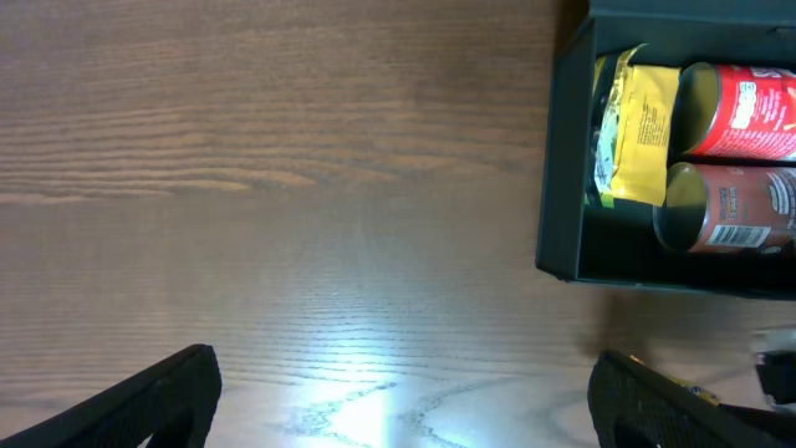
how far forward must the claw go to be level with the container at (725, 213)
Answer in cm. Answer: 17.9
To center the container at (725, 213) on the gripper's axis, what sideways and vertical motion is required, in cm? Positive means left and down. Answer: (-22.3, 4.2)
